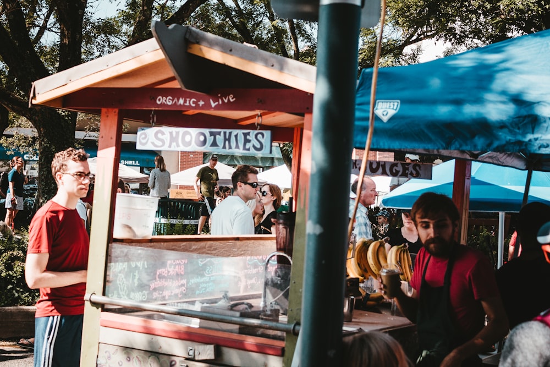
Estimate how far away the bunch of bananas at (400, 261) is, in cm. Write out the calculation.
Edges: (396, 245), (405, 281)
Physical size ≈ 30.8 cm
Size in pixels = √((405 − 396)² + (281 − 245)²) = 37 px
Focal length ≈ 570 px
Depth = focal length × physical size / size in pixels = 570 × 30.8 / 37 = 474.5 cm
